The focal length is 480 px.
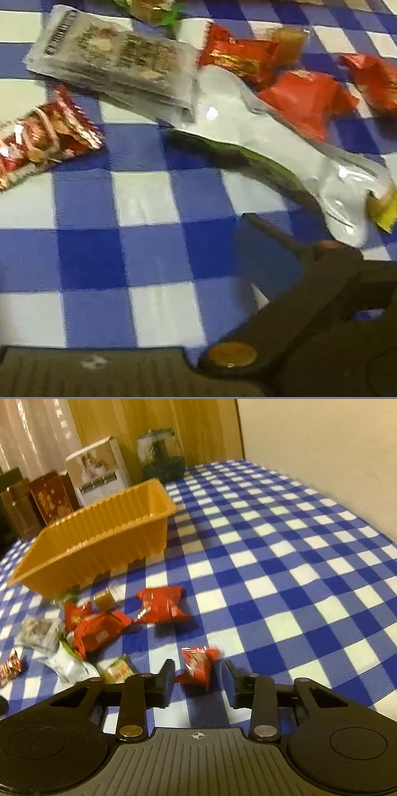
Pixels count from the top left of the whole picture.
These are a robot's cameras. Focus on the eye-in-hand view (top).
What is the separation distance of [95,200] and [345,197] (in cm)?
11.6

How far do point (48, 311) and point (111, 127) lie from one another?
9.7 cm

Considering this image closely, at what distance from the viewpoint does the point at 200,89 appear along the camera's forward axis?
239 mm

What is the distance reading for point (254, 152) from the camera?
22.2 cm

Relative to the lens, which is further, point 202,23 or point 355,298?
point 202,23

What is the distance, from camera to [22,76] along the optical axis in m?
0.226

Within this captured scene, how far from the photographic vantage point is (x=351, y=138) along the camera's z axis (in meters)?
0.278

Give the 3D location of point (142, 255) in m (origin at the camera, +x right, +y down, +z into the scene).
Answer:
(-0.023, 0.024, 0.200)

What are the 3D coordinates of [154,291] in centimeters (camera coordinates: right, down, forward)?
(-1.7, 3.8, 19.4)

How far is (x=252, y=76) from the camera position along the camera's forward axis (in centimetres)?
26.3

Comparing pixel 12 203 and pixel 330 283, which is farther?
pixel 12 203

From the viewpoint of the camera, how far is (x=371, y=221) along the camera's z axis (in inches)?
9.78

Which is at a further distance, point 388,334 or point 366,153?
point 366,153

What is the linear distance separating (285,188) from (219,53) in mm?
86

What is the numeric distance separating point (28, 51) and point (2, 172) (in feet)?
0.267

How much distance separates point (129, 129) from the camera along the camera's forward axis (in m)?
0.232

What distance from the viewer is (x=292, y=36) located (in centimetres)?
27.5
